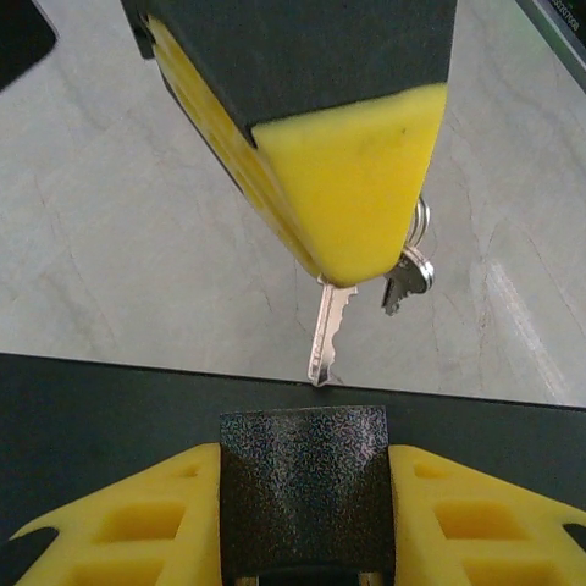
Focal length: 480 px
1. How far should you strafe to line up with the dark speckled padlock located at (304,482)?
left: 0.001 m
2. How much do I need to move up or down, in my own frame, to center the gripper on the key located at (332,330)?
up: 0.023 m
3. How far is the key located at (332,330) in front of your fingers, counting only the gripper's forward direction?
roughly 0.017 m
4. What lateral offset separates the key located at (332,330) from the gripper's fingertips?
right: 0.005 m
